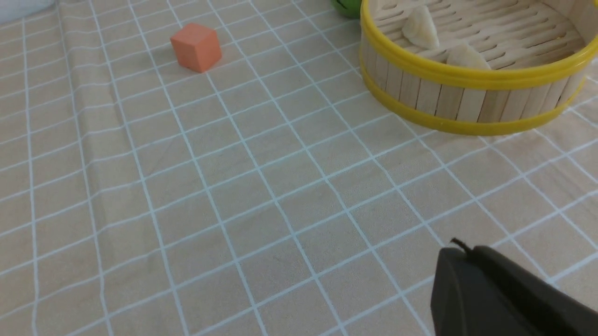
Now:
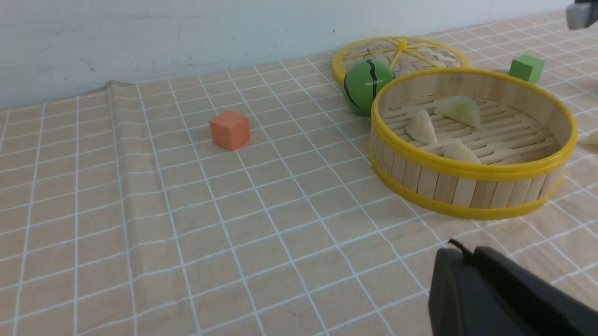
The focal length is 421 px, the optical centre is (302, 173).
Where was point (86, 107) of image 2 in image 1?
[33, 32]
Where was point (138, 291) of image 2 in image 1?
[104, 245]
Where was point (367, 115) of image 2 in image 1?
[356, 17]
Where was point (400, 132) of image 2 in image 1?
[395, 36]
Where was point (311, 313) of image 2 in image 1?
[298, 258]
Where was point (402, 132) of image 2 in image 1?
[397, 36]
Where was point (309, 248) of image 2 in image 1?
[293, 183]
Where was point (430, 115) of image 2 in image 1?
[431, 12]
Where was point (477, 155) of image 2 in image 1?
[486, 58]
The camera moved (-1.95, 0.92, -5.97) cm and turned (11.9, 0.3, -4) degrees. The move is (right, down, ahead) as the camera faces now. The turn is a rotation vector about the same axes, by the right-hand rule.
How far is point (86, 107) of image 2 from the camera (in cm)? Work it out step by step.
In image 1: (33, 32)
Lens distortion: small
With the camera's turn undone = (33, 32) rotated by (-11.9, -0.3, 4) degrees = (50, 107)
Disparity in x = 50 - 86 = -36 px
Pixels from centre = 50 - 302 = -252 px
Depth = (focal length * move right - pixels from centre * move ahead) / disparity = (421 * (-1.95) - (-252) * (-5.97)) / (-36) = (-820.95 - 1504.44) / (-36) = -2325.39 / (-36) = 64.6 cm
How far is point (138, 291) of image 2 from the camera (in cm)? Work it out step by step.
In image 1: (104, 245)
Lens distortion: small
With the camera's turn undone = (104, 245) rotated by (-11.9, -0.3, 4) degrees = (82, 325)
Disparity in x = 82 - 138 = -56 px
Pixels from centre = 82 - 302 = -220 px
Depth = (focal length * move right - pixels from centre * move ahead) / disparity = (421 * (-1.95) - (-220) * (-5.97)) / (-56) = (-820.95 - 1313.4) / (-56) = -2134.35 / (-56) = 38.1 cm
